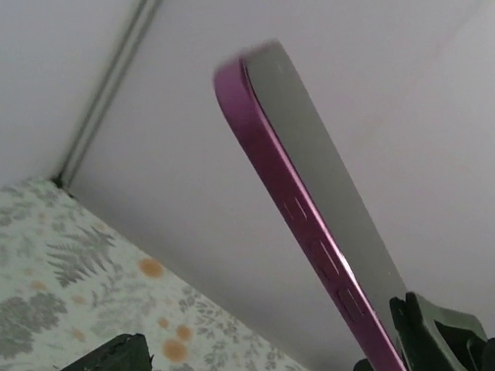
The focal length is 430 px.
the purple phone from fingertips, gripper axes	1 centimeter to the left / 5 centimeters up / 2 centimeters forward.
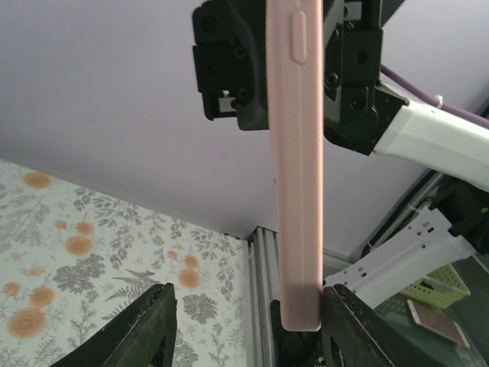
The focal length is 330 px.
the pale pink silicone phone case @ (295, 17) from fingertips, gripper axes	1 centimeter to the right / 7 centimeters up / 1 centimeter forward.
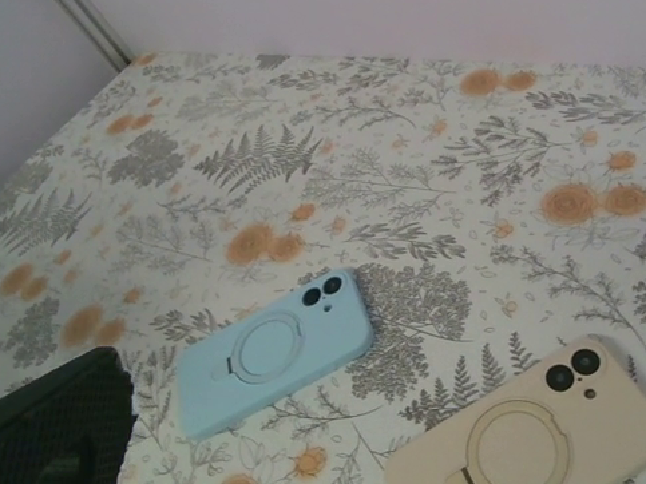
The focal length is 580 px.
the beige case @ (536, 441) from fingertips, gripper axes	7 centimeters to the right / 19 centimeters down / 15 centimeters forward.
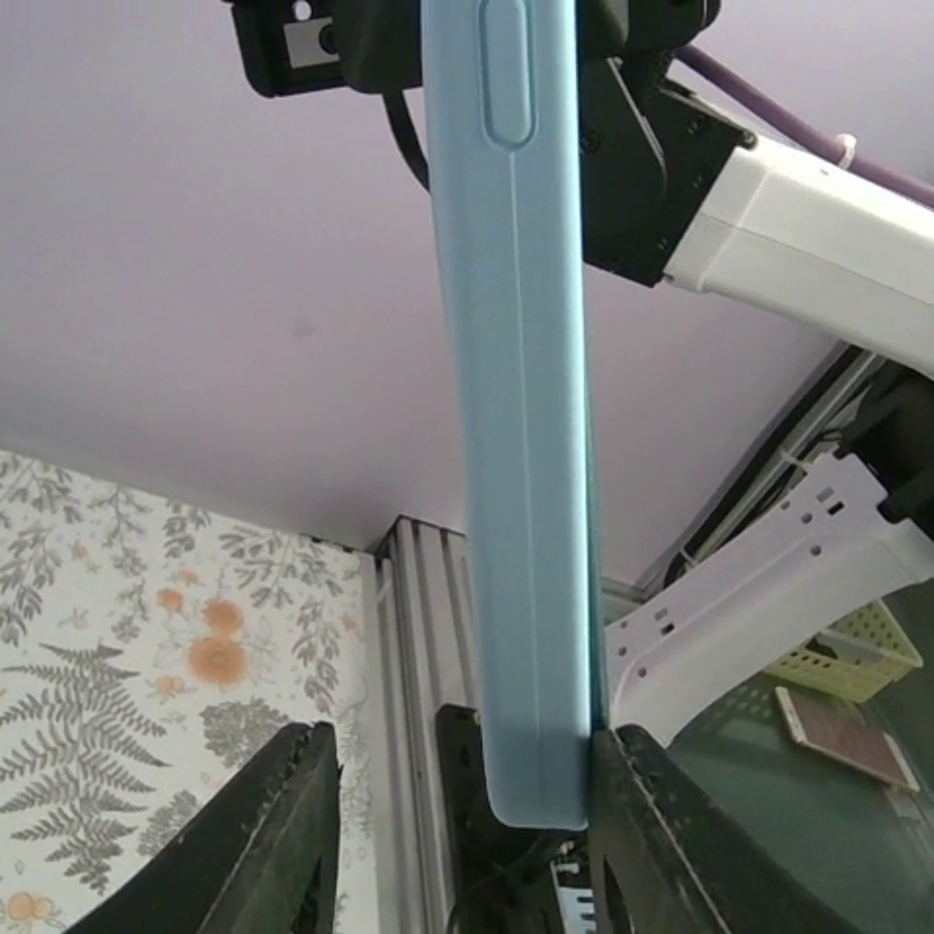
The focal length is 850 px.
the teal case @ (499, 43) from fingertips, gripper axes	0 centimeters to the right / 7 centimeters up / 1 centimeter forward.
